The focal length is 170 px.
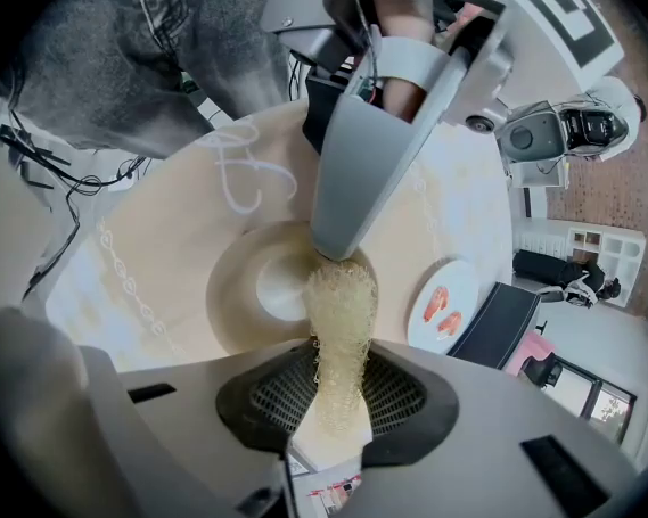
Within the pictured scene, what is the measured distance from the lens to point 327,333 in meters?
0.09

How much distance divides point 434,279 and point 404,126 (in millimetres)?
198

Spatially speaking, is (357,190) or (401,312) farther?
(401,312)

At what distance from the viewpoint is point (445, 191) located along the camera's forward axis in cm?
18.2

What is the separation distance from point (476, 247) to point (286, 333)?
11.76 inches

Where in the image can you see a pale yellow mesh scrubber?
(339, 303)

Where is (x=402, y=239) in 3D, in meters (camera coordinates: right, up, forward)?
(0.087, 0.021, 0.178)

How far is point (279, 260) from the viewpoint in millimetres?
147

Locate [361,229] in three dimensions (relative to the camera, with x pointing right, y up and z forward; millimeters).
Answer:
(17, 14, 76)

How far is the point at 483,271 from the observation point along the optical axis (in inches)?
9.19

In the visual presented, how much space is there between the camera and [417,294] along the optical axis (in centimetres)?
19.9

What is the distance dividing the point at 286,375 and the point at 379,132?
10.4cm

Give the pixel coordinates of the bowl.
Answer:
(239,292)

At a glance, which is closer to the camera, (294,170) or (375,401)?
(375,401)

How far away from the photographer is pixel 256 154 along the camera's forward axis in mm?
131

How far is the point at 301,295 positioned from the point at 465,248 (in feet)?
0.79

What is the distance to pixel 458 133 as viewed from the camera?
17.1 centimetres

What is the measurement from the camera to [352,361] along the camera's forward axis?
0.273 feet
